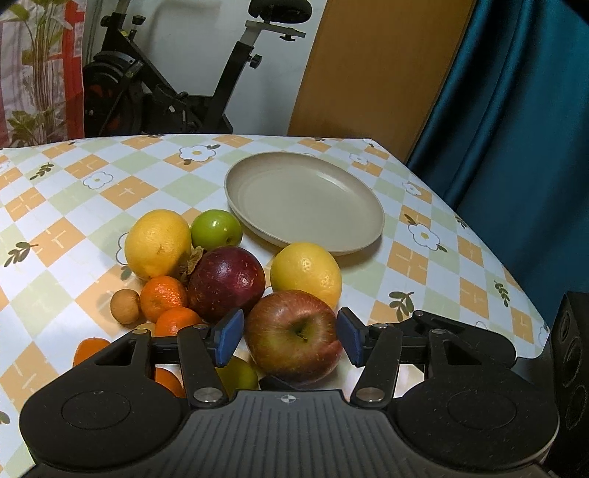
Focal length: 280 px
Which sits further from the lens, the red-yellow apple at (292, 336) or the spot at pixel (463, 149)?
It would be the spot at pixel (463, 149).
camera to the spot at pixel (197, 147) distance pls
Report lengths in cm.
Its depth is about 39.2 centimetres.
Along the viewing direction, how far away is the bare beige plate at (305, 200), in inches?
It's 13.4 inches away.
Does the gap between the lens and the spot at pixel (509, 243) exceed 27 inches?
Nope
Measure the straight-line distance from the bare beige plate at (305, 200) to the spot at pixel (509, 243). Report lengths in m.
Roughly 0.408 metres.
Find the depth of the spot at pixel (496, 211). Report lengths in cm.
That's 41.9 centimetres.
